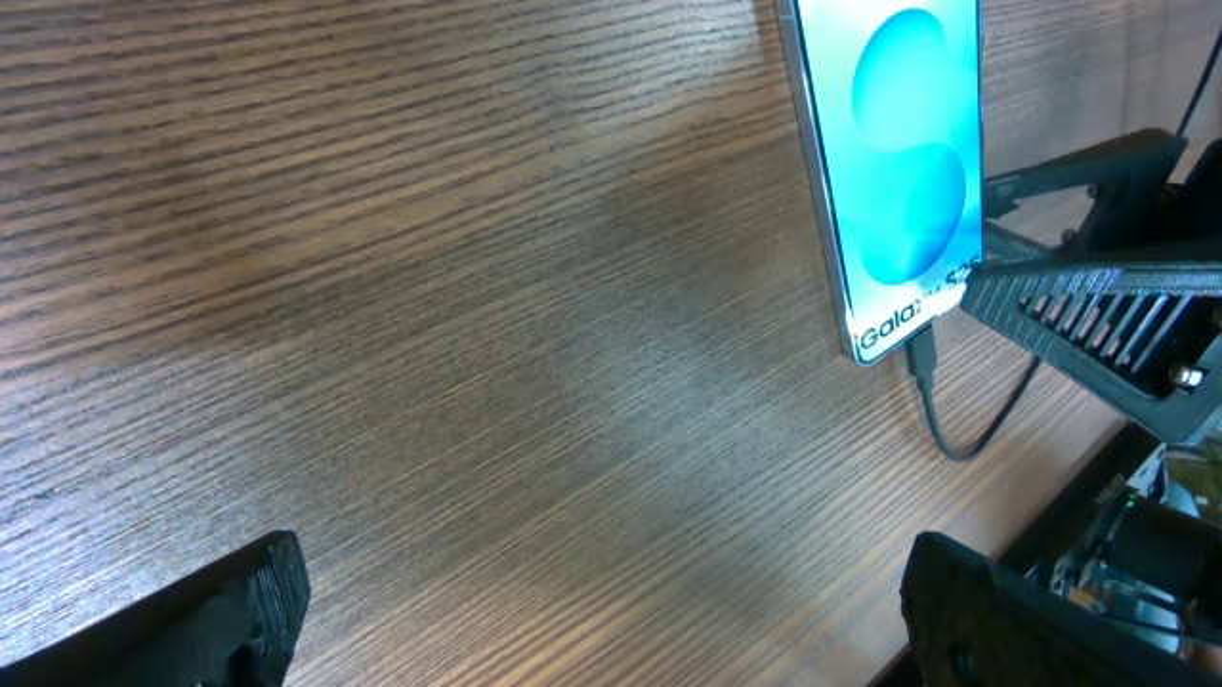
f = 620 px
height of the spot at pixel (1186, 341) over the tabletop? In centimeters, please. Its height is 9.0 centimeters.
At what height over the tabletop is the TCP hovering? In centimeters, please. I'd estimate 6.9 centimeters.
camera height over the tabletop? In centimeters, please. It's 13.2 centimeters up.
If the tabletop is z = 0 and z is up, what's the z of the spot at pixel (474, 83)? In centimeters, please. It's 0.0 centimeters up.
